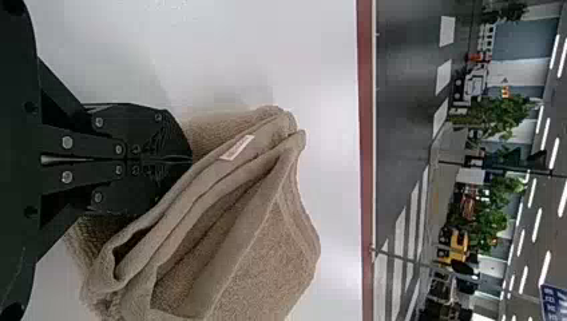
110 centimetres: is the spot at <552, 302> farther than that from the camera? Yes.
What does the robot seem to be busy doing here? Gripping or handling a cloth
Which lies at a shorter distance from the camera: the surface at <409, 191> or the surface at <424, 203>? Should be the surface at <409, 191>.
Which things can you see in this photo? Black gripper, tan cloth, white surface, reddish-brown edge, road markings, greenery, bright lights
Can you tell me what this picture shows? A black gripper is at a folded tan cloth on a white surface, beside a sideways view of a street-like scene with crosswalk stripes and greenery.
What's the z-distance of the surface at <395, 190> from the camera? I'd say 409 centimetres.
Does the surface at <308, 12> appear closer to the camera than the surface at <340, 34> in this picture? Yes.
